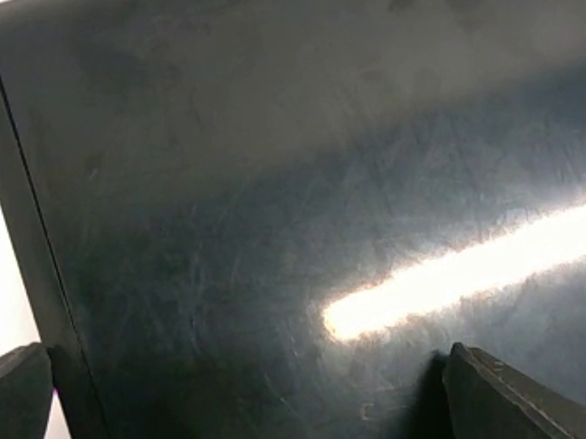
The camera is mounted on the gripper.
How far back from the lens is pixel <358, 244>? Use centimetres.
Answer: Estimated at 15.5cm.
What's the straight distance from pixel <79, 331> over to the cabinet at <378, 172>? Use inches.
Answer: Roughly 3.0in.
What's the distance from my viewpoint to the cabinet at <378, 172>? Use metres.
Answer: The camera is 0.159m from the cabinet at <378, 172>.
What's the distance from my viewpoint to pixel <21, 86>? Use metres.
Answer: Pixel <21, 86> sits about 0.152m away.
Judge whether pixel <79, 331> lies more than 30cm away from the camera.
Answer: No.
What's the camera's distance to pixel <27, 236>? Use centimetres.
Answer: Roughly 15.2cm.
